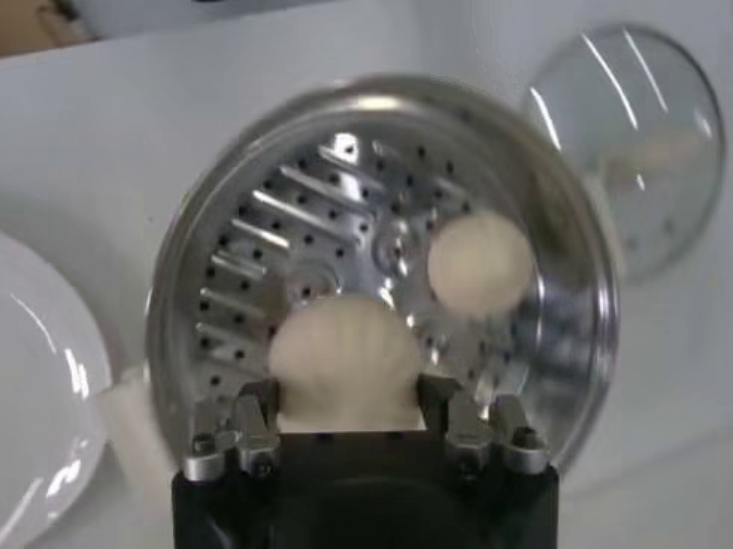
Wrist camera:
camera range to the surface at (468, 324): 0.384 meters
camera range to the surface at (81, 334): 0.418 meters
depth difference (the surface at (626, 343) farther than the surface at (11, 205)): 0.214 meters
